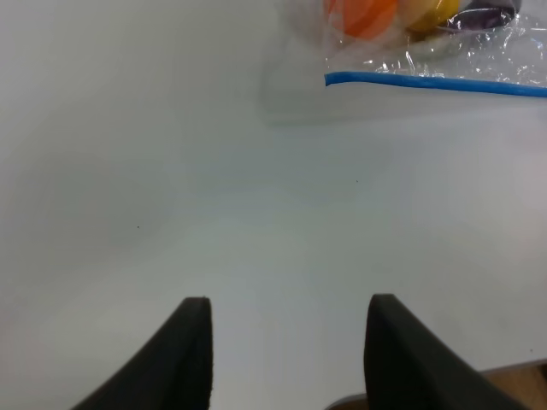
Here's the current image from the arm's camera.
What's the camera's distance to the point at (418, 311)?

0.372 metres

